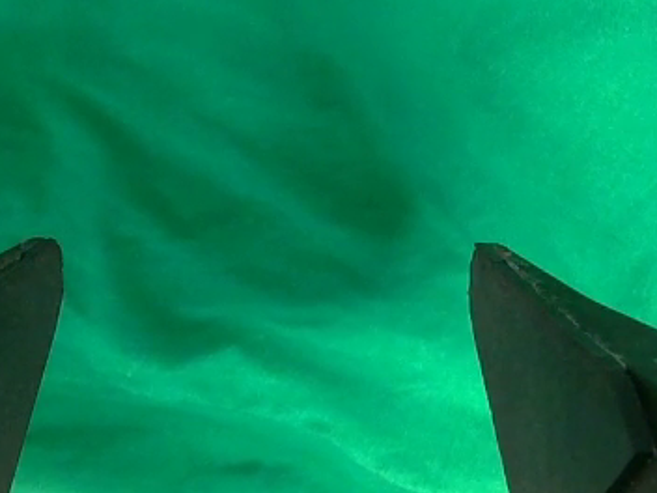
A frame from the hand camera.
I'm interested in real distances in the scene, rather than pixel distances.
- The point at 36,452 and the point at 547,150: distance?
- 0.162 meters
- What's the camera's distance to the point at 124,75?
- 0.147 meters
- depth of the point at 547,150
- 0.173 meters
- Which is farther from the spot the photo was taken from, the point at 198,465 or the point at 402,126?
- the point at 198,465
- Tell me the distance from the viewpoint to the point at 36,452.
- 0.211 meters
